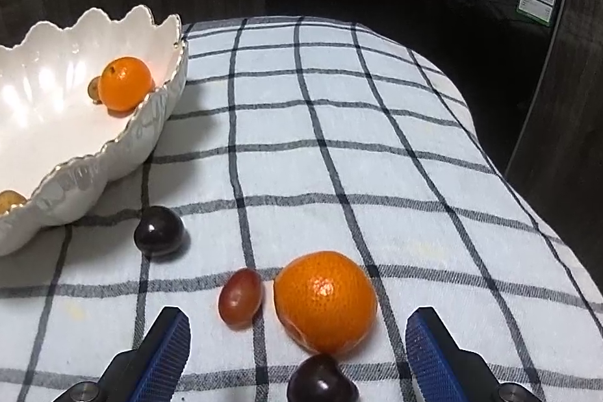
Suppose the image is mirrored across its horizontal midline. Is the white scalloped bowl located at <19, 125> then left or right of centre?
Left

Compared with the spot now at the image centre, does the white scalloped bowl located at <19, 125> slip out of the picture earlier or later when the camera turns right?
Earlier

